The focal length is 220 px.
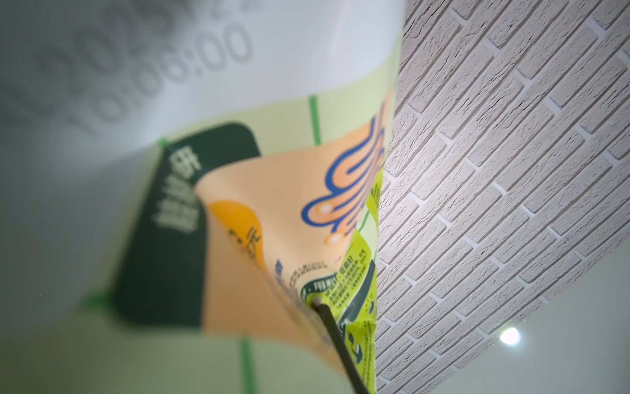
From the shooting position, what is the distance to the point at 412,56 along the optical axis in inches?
18.78

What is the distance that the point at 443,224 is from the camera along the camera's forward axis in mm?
566

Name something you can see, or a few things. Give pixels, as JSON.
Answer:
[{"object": "pouch", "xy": [272, 239]}]

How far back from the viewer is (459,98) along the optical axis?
48.8 centimetres

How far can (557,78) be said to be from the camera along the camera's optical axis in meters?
0.449

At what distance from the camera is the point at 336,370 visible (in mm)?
62

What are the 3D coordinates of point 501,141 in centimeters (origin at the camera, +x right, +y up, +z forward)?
(44.7, 11.0, 49.8)

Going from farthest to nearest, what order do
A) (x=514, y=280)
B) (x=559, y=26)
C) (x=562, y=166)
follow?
(x=514, y=280)
(x=562, y=166)
(x=559, y=26)

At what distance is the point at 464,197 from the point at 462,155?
0.098 meters

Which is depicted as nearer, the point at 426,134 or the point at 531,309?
the point at 426,134

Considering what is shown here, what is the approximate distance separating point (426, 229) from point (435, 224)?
0.087 feet

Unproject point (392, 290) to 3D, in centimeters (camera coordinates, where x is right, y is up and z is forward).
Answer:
(25.2, -25.9, 63.2)

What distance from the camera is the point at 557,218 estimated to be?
0.520 meters

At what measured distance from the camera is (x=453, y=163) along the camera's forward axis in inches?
20.63

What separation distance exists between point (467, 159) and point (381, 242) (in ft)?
0.915

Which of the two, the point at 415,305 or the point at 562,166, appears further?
the point at 415,305

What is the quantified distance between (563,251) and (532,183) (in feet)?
0.606

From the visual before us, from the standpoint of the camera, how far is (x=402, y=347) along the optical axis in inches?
26.51
